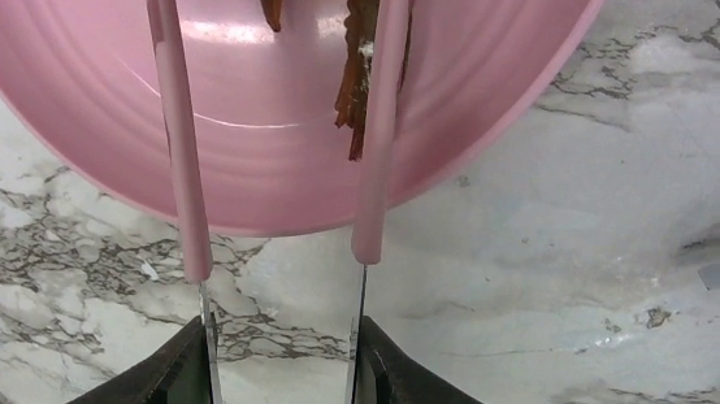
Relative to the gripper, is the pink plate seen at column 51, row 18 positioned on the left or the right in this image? left
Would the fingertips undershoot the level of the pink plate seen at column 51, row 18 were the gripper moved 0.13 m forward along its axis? no
